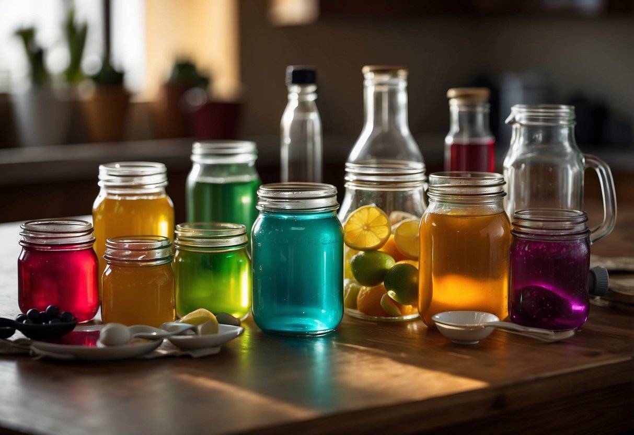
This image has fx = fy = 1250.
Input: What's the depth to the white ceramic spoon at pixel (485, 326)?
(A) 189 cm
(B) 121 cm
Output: (B) 121 cm
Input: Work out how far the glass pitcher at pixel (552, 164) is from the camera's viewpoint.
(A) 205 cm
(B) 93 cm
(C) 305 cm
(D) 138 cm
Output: (D) 138 cm
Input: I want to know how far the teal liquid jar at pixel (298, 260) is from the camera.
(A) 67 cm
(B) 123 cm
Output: (B) 123 cm
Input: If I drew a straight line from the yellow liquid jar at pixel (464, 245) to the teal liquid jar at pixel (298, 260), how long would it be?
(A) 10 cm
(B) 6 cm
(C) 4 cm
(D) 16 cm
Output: (D) 16 cm
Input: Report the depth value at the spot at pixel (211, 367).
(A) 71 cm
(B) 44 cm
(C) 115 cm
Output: (C) 115 cm
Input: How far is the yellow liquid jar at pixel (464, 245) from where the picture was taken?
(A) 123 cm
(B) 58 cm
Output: (A) 123 cm
